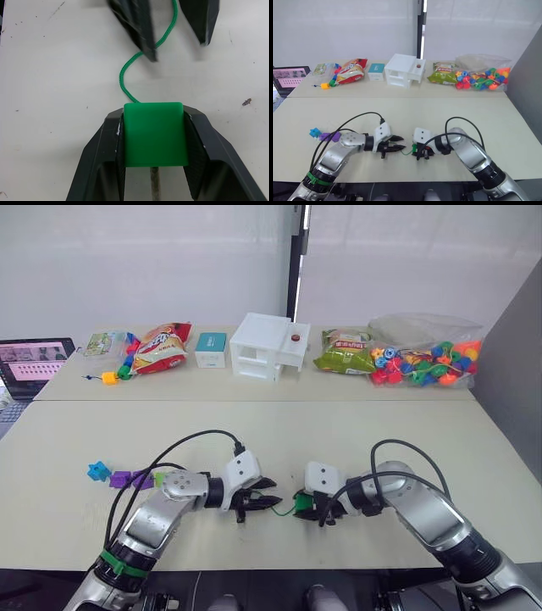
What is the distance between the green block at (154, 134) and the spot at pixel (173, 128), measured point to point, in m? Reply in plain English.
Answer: They're about 0.009 meters apart.
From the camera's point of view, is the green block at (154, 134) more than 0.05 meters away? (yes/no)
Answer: Yes
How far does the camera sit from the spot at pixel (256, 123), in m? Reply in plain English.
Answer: It's roughly 0.097 meters from the lens.
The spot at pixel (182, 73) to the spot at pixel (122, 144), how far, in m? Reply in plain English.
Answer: Just about 0.063 meters.
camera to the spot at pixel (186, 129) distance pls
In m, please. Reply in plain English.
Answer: About 0.077 meters.
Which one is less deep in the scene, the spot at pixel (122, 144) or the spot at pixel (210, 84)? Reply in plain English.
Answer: The spot at pixel (122, 144), I think.
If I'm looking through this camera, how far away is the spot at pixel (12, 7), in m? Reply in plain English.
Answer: Around 0.132 meters.
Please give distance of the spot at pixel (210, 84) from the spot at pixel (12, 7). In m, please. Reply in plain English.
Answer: Just about 0.164 meters.
